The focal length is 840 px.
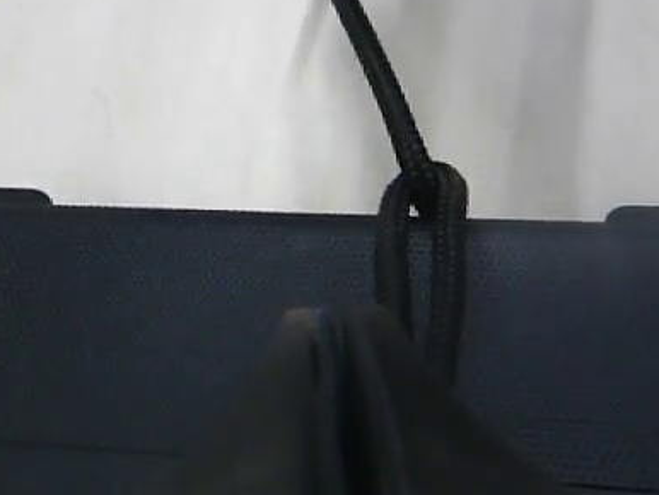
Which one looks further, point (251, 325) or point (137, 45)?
point (137, 45)

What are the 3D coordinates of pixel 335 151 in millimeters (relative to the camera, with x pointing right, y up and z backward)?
(2, 33, -285)

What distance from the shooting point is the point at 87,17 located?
1.050 ft

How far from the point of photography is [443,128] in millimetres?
284

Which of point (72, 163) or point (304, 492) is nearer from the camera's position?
point (304, 492)

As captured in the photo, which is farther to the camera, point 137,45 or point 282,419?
point 137,45

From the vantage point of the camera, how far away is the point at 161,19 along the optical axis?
1.036ft

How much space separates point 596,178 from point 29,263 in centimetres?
17.5

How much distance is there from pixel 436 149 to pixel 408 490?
0.713 feet

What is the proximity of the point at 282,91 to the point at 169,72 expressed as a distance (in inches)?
1.72

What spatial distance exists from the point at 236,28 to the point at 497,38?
0.097m

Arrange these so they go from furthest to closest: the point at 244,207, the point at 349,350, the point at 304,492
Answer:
the point at 244,207 → the point at 349,350 → the point at 304,492

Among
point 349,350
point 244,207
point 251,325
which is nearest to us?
point 349,350

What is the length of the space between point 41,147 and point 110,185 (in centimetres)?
3.2

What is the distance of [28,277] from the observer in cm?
20.8

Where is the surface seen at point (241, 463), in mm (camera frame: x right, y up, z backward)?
(-8, -19, -77)

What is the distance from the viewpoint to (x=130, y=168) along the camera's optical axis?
0.952ft

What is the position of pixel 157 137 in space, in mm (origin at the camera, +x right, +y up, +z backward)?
(-61, 39, -295)

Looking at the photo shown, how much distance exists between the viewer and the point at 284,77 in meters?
0.299

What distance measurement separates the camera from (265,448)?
8.0cm

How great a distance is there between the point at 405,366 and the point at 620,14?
0.241m

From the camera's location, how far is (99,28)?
1.042ft

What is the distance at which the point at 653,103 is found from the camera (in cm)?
28.0
